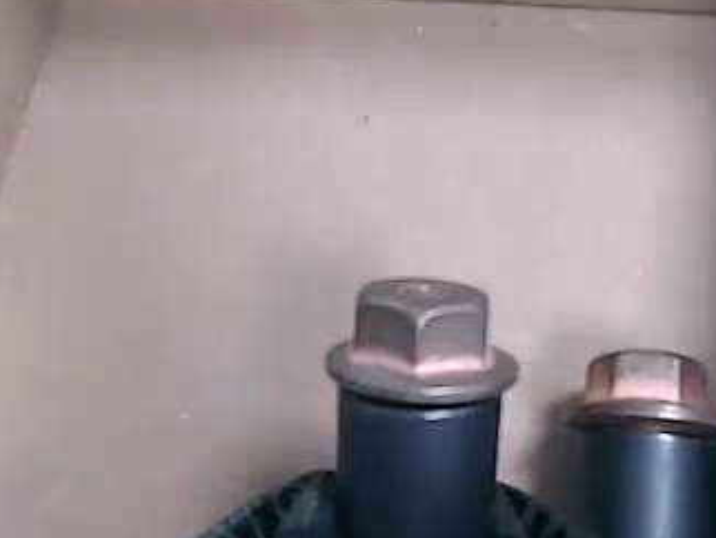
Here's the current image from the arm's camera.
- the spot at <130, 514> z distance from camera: 15.8 cm
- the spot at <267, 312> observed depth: 16.5 cm
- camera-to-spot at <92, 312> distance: 17.3 cm
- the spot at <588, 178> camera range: 16.1 cm
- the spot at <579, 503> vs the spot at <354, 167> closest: the spot at <579, 503>
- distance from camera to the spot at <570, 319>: 15.3 cm
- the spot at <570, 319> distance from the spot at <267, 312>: 4.9 cm
